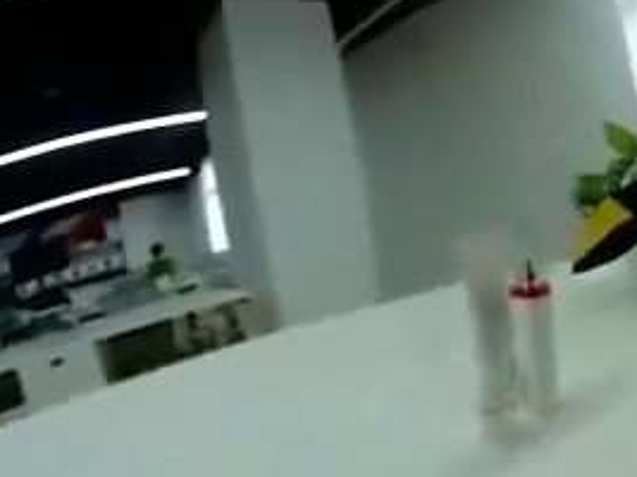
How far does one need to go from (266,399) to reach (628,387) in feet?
1.583

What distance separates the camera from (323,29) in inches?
125.18

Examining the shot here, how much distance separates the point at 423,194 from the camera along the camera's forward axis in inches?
151.06

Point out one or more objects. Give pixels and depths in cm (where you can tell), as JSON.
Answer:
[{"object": "red-capped bottle", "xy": [537, 339], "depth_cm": 45.7}, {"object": "clear bottle", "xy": [487, 332]}]

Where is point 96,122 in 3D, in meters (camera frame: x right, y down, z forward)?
(-2.111, -1.249, 4.525)

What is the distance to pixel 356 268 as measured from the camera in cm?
318.8

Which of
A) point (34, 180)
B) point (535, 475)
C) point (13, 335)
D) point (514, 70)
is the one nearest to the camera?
point (535, 475)

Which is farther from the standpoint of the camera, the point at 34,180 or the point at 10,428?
the point at 34,180

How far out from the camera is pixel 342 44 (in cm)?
424.8

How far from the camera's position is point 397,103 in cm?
396.1

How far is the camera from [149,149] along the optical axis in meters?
5.462

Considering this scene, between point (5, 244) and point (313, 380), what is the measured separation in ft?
17.242

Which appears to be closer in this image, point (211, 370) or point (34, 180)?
point (211, 370)

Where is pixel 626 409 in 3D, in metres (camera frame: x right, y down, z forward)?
(0.314, 0.154, 0.424)

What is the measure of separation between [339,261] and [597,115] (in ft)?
5.794

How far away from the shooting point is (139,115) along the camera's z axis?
15.376ft

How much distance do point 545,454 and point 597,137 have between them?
2585 mm

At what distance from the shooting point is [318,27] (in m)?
3.167
